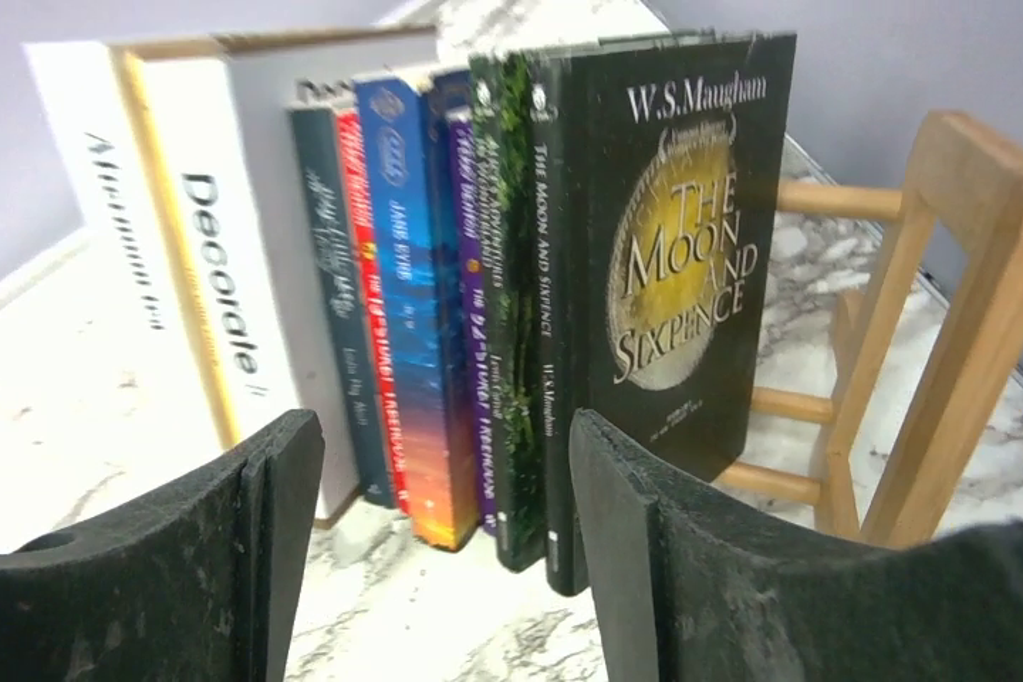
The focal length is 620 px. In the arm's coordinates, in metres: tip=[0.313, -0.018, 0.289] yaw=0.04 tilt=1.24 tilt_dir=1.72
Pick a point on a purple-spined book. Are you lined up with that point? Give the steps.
Purple-spined book: at (459, 117)
Going straight down, the gripper lands at: (539, 485)
Gap right in the image ≈ -0.004 m
Gap up in the image ≈ 0.109 m
Image right, in the arm's axes = (cos(yaw), sin(yaw)) = (cos(0.04), sin(0.04)) = (0.999, 0.040)
Image up, in the arm's axes = (-sin(yaw), cos(yaw)) = (-0.040, 0.999)
Move = gap right × image right + gap up × image up = -0.004 × (0.999, 0.040) + 0.109 × (-0.040, 0.999) = (-0.008, 0.109) m
Target = tip + move = (0.313, -0.018) + (-0.008, 0.109) = (0.305, 0.091) m
Length of the move = √((-0.008)² + 0.109²) = 0.109 m
Lined up (within 0.02 m)? 0.109 ≥ 0.02, so no
